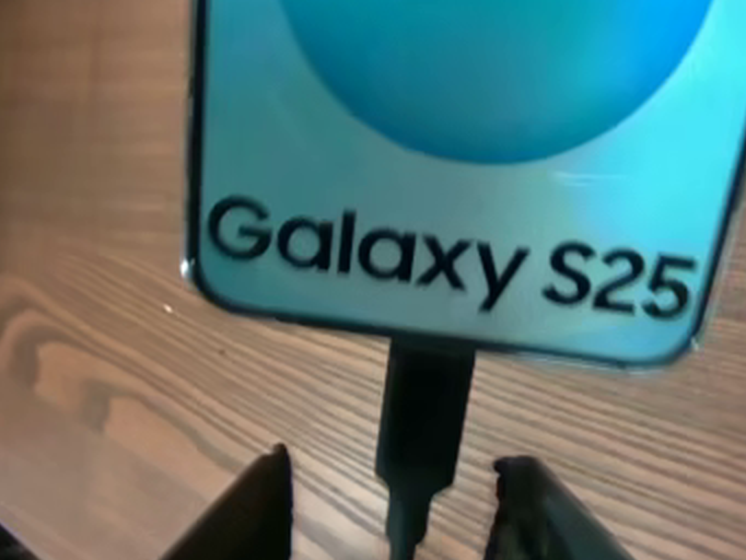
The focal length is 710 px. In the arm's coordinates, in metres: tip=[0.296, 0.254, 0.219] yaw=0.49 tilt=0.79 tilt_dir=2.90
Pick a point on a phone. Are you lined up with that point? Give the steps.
Phone: pixel (497, 3)
Where the gripper would land, going straight down: (438, 472)
Offset right in the picture ≈ 0.022 m
Offset up in the picture ≈ 0.058 m
Picture right, in the arm's axes = (cos(yaw), sin(yaw)) = (cos(0.49), sin(0.49)) = (0.882, 0.471)
Picture up, in the arm's axes = (-sin(yaw), cos(yaw)) = (-0.471, 0.882)
Move = offset right × picture right + offset up × picture up = 0.022 × (0.882, 0.471) + 0.058 × (-0.471, 0.882) = (-0.008, 0.062) m
Target = tip + move = (0.296, 0.254) + (-0.008, 0.062) = (0.288, 0.316) m
Length of the move = √((-0.008)² + 0.062²) = 0.063 m
Lined up (within 0.02 m)? 0.063 ≥ 0.02, so no
